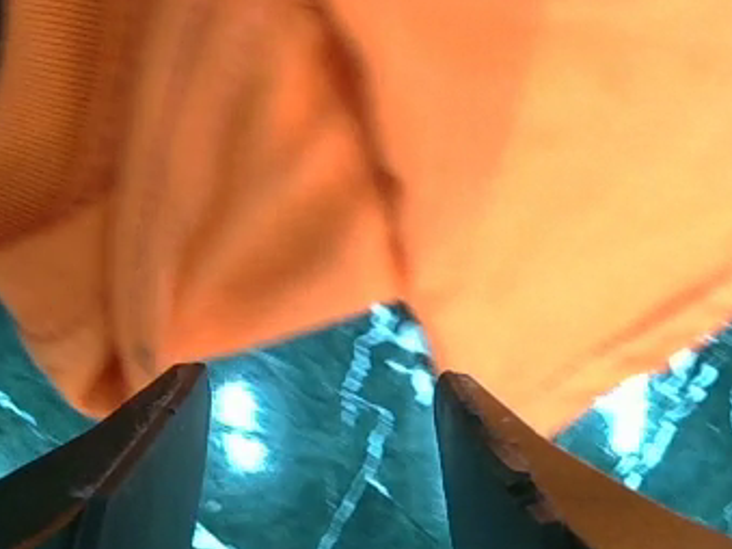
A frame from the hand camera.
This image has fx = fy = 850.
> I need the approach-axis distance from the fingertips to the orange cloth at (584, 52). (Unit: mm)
Roughly 55 millimeters ahead of the tips.
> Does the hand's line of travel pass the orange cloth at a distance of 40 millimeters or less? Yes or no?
No.
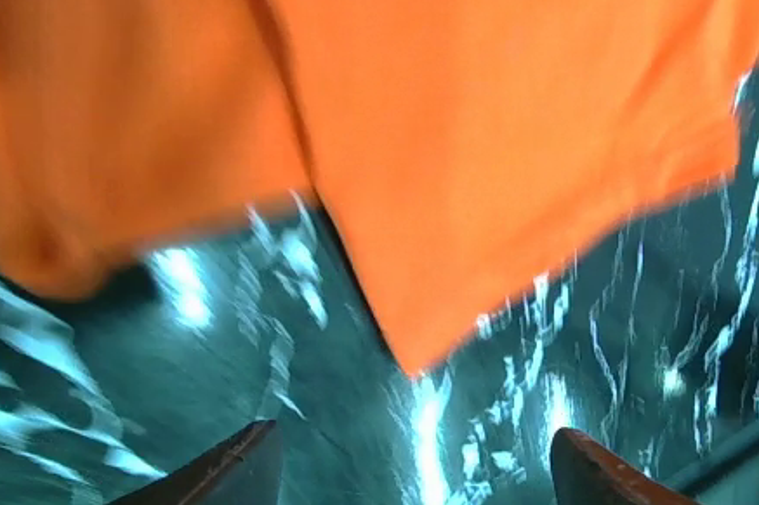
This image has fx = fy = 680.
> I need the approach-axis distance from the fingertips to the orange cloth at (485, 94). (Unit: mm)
Roughly 92 millimeters ahead of the tips.
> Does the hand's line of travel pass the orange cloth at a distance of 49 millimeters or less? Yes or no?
Yes.
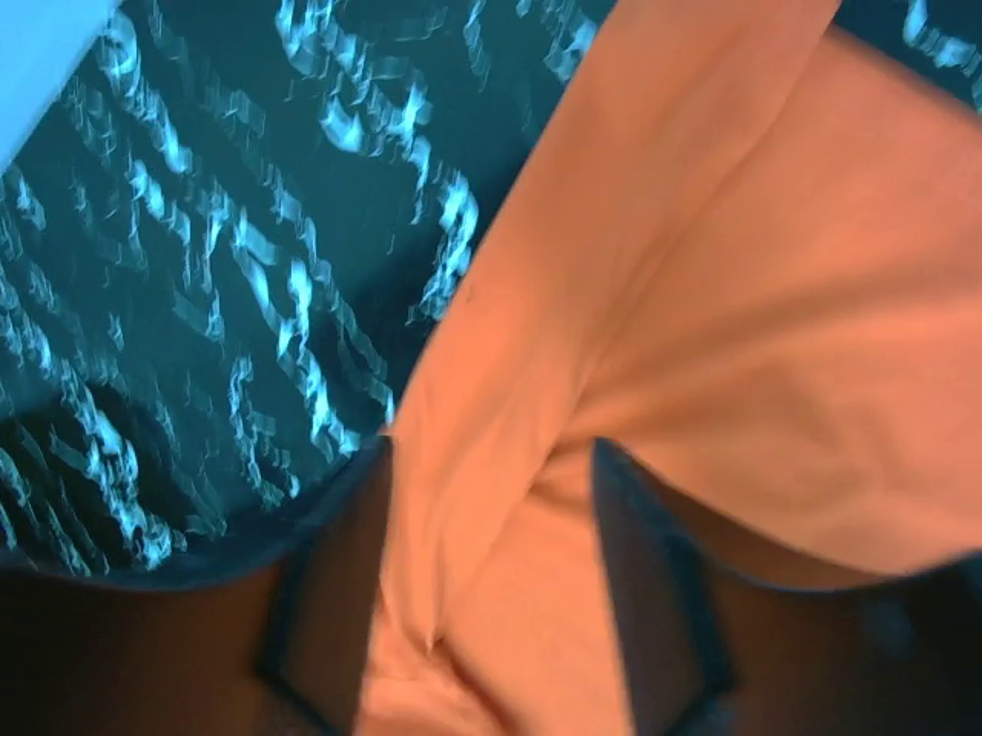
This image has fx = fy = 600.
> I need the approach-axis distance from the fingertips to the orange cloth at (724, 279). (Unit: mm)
Roughly 115 millimeters ahead of the tips.
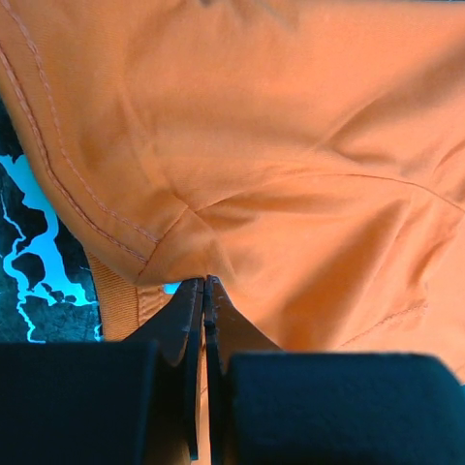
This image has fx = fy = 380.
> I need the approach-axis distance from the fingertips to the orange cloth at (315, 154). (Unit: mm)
Roughly 53 millimeters ahead of the tips.
